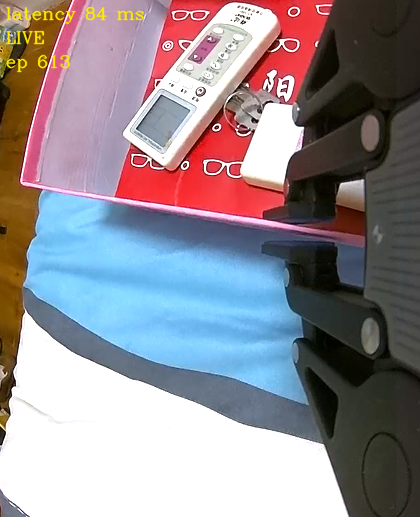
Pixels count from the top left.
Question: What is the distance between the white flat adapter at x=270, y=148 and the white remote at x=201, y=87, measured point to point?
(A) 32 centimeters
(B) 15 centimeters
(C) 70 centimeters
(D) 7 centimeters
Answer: (D)

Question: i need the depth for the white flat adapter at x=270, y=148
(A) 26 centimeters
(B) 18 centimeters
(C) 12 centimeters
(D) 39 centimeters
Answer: (B)

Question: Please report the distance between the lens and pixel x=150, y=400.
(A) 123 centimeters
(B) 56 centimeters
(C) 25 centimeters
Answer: (C)

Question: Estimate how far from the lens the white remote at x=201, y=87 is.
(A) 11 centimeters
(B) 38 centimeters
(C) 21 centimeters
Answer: (C)

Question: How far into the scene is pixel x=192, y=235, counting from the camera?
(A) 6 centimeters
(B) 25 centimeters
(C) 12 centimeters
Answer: (B)

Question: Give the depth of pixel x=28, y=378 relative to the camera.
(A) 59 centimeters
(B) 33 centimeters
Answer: (B)

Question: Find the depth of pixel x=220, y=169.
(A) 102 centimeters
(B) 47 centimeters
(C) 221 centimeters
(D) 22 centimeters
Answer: (D)

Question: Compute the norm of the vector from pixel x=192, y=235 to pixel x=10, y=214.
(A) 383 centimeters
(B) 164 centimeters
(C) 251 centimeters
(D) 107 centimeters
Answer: (D)

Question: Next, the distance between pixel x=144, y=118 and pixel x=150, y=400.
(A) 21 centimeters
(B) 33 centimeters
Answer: (A)

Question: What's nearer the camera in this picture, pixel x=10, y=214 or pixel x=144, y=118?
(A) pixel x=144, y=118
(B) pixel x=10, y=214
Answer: (A)

